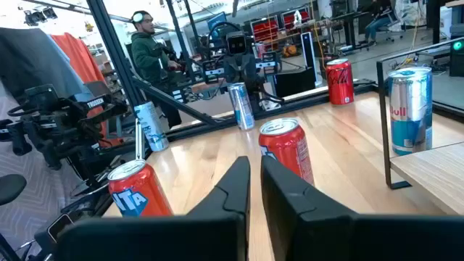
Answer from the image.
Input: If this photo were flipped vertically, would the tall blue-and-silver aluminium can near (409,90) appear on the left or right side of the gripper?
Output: Right.
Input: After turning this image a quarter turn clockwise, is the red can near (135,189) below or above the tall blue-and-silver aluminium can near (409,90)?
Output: Above.
